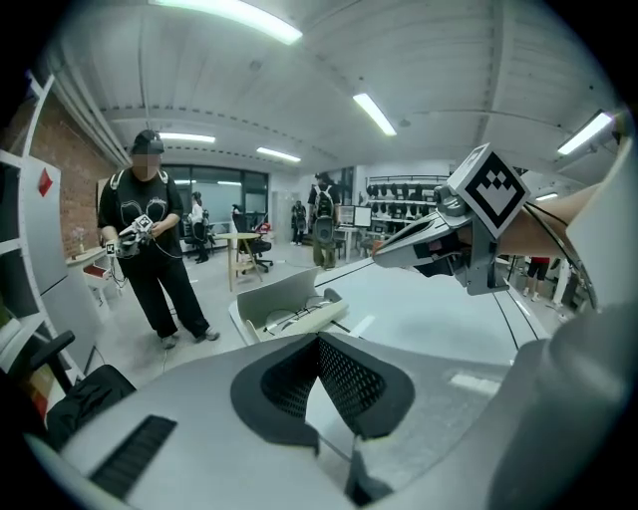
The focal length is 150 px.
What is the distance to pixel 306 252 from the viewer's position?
4054 mm

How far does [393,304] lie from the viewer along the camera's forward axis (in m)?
0.286

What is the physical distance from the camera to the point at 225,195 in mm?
4113

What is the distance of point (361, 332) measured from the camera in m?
0.210

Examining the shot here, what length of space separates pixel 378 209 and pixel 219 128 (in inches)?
156.19

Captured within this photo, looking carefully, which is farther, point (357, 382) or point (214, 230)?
point (214, 230)

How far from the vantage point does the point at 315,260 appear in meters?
3.062

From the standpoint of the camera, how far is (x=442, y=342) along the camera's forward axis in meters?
0.171

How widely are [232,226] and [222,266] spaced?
199.7 centimetres

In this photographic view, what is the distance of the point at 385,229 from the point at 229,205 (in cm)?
464.0

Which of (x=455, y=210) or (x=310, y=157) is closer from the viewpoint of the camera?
(x=455, y=210)

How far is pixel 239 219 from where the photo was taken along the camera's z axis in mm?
2316

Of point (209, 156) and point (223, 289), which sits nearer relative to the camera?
point (223, 289)

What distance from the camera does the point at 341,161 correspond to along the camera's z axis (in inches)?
165.50

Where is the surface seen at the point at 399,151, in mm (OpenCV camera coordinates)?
(2122, -2730, 3187)

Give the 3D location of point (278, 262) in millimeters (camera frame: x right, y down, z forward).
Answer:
(-833, 138, 3116)

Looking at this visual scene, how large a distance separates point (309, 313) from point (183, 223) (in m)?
4.999
